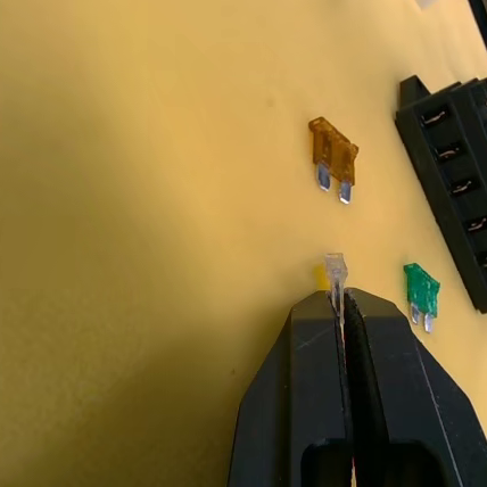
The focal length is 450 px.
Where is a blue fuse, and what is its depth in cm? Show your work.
Location: (423, 288)
Endpoints: (420, 266), (428, 331)
Apparent span = √((428 − 420)² + (331 − 266)²) = 65 px
Actual span ≈ 2.1 cm
Distance = focal length × actual span / apparent span = 450 × 2.1 / 65 = 14.5 cm
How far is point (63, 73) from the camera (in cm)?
6.9
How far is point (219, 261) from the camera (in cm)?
8.2
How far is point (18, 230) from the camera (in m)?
0.057
